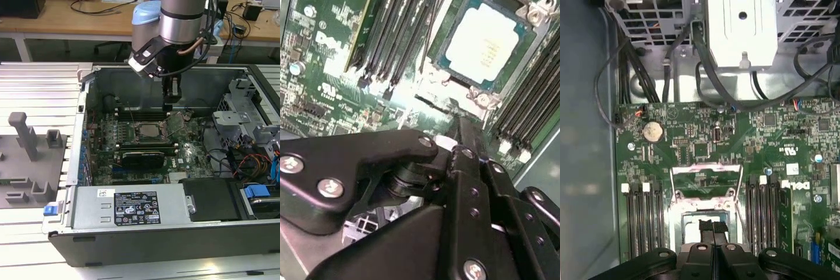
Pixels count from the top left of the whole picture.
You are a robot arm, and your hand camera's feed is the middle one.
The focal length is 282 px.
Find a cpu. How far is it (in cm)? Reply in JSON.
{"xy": [485, 41], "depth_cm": 20.3}
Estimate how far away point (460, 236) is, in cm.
7.0
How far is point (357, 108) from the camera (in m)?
0.241
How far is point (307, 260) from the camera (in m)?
0.061
